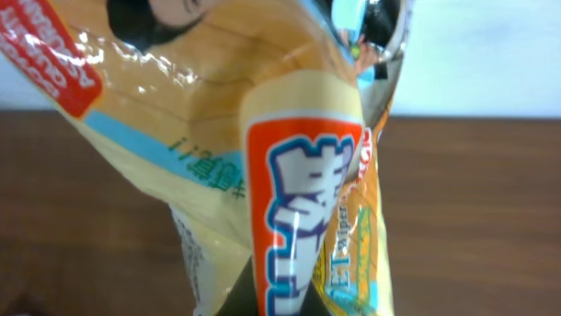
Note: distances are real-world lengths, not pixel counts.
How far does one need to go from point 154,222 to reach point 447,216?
10.34 inches

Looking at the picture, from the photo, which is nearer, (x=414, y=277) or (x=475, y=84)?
(x=414, y=277)

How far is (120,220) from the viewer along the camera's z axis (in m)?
0.286

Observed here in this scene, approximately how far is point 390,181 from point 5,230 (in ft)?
1.259

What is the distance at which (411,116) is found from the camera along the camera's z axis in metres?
0.294

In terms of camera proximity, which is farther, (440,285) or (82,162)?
(82,162)

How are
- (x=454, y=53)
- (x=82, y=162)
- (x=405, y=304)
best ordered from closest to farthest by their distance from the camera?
(x=405, y=304) → (x=454, y=53) → (x=82, y=162)

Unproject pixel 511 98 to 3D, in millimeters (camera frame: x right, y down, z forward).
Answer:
(218, -56, 284)

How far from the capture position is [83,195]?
0.990 feet

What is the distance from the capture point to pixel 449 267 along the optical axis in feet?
0.781

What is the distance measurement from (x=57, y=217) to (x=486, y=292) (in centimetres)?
39.2

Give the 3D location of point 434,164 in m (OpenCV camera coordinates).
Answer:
(0.140, 0.006, 0.273)

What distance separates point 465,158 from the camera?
0.891 feet

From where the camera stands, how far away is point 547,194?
0.252 meters

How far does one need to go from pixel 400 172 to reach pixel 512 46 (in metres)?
0.134

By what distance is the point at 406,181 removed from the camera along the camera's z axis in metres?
0.269

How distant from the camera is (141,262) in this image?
0.877 feet

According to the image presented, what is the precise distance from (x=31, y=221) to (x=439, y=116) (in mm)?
421

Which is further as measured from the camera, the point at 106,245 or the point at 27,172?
the point at 27,172

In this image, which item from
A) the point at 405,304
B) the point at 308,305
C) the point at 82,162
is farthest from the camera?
the point at 82,162

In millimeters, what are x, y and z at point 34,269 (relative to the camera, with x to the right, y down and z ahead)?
(-234, 106, 276)

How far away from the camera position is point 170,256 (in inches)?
10.49

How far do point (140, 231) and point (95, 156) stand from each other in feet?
0.355
